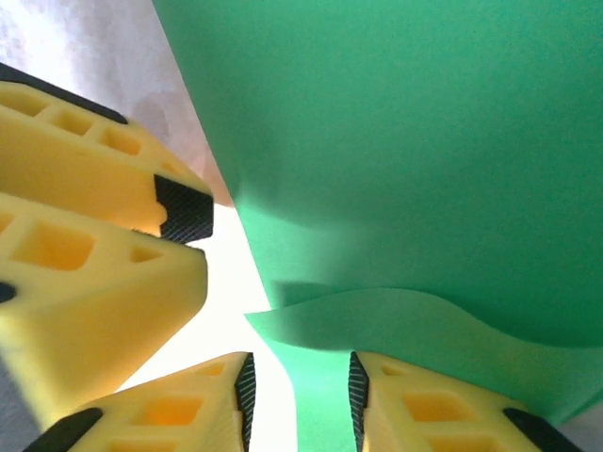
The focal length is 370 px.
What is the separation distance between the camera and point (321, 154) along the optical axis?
0.269ft

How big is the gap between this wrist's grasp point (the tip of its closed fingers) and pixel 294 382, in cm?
2.6

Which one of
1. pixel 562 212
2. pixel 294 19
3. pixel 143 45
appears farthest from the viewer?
pixel 143 45

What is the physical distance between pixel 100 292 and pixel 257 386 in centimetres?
8.9

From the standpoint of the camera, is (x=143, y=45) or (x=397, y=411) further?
(x=143, y=45)

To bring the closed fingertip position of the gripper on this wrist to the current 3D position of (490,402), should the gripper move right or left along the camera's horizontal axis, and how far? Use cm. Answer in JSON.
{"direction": "right", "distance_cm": 3.3}

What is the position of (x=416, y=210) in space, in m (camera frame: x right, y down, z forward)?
(0.022, -0.004, 0.070)

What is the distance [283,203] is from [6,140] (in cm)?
6.4

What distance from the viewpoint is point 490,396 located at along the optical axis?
6.7cm

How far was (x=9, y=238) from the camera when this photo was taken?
2.35 inches

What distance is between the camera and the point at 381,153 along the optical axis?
72 millimetres

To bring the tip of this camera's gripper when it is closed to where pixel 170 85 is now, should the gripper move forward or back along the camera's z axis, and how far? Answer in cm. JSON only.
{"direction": "forward", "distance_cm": 2.1}

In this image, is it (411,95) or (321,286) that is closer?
(411,95)

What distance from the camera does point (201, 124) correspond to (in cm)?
11.0

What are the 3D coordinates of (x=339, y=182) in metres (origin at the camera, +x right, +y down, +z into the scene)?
(0.008, -0.010, 0.081)

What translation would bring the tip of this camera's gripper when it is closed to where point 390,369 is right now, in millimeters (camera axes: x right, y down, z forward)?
(19, -5, -14)

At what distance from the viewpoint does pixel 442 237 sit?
0.068 meters

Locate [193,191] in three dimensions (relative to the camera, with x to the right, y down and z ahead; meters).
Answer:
(-0.028, -0.010, 0.097)

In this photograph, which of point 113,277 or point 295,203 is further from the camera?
point 295,203

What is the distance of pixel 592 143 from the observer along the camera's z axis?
0.162ft

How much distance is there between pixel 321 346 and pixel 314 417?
0.030 metres

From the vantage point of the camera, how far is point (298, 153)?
0.285 ft

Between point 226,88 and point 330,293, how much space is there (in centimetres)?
6.0

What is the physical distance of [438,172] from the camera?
0.214 feet

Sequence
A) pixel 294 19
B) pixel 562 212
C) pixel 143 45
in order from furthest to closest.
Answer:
1. pixel 143 45
2. pixel 294 19
3. pixel 562 212
